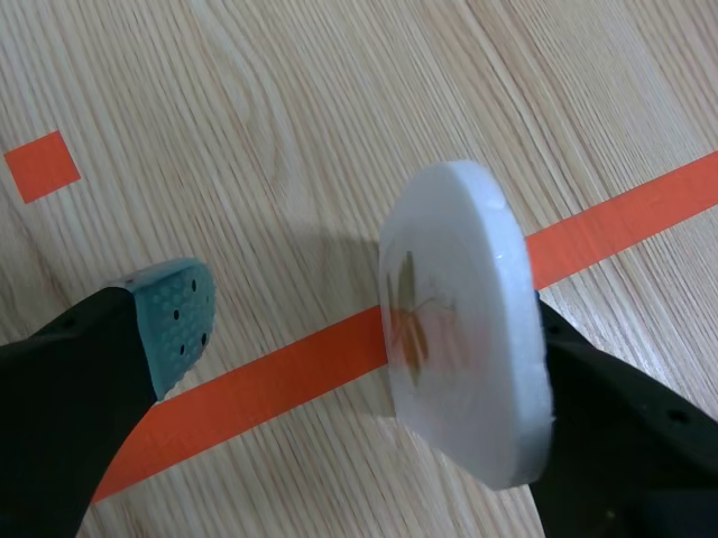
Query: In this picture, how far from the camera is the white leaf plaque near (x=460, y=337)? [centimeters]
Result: about 8.7 centimeters
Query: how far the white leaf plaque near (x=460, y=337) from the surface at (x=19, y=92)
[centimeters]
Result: about 18.1 centimeters
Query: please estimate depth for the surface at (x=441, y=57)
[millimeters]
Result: about 179 millimeters
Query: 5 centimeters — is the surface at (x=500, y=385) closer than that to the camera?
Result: no
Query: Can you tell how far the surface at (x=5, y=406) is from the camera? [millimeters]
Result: about 66 millimeters
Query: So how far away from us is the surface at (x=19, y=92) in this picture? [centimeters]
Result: about 16.0 centimeters
